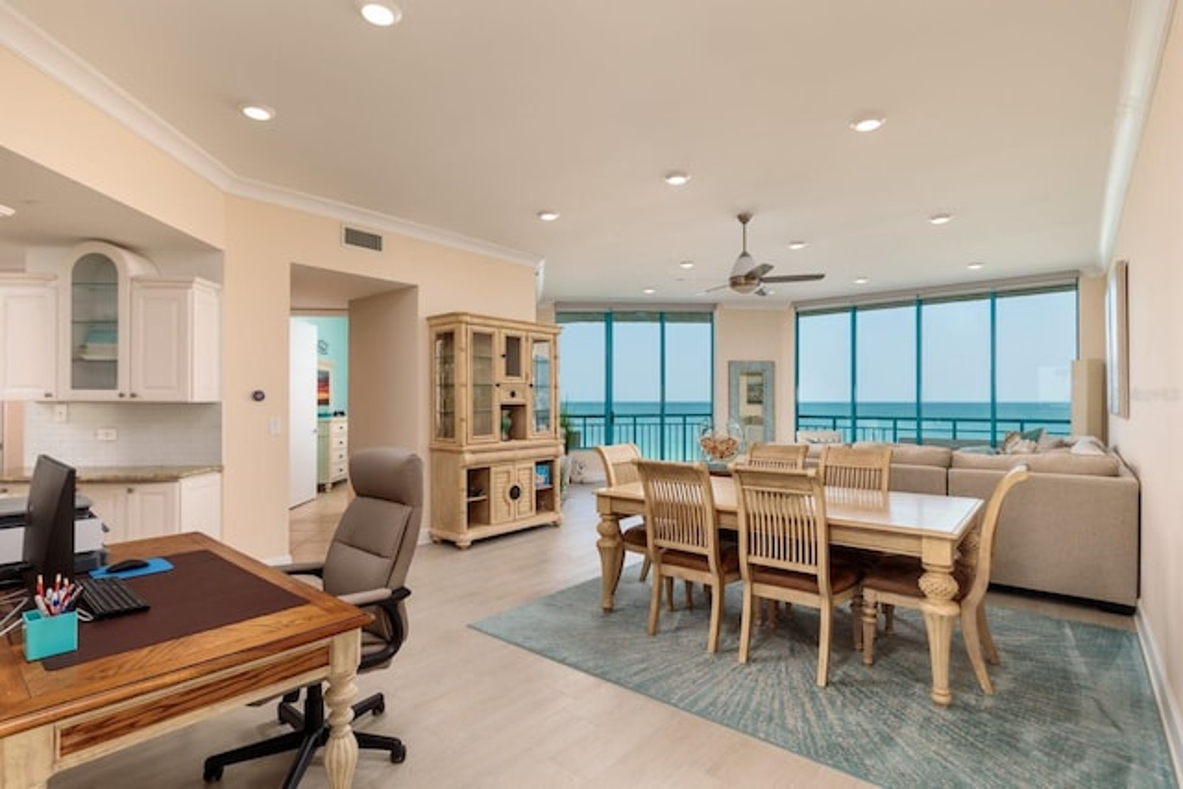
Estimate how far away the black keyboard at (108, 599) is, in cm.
162.4
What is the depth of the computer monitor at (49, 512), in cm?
146.0
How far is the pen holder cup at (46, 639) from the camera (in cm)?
130.4
